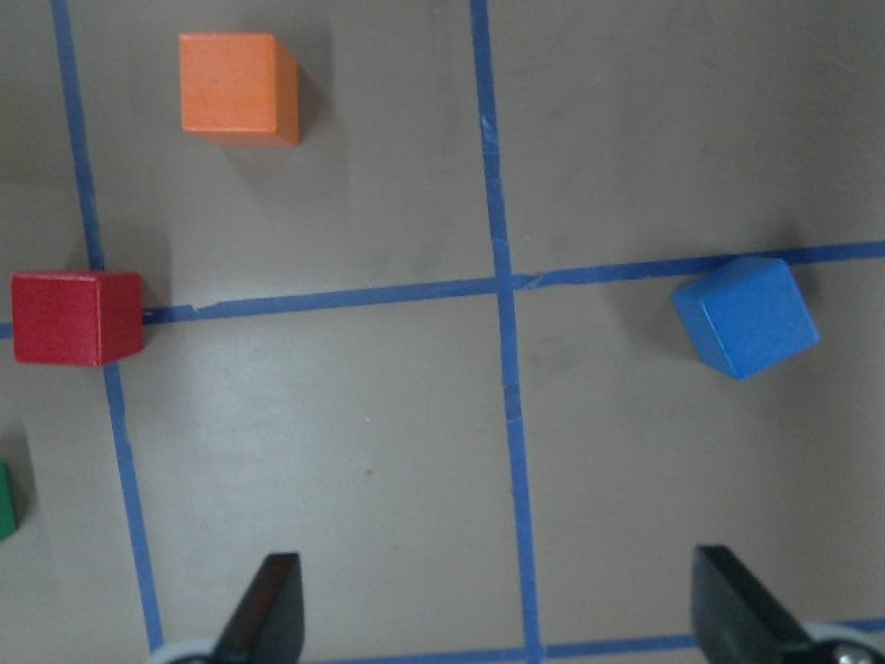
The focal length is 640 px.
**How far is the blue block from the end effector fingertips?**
23.6 centimeters

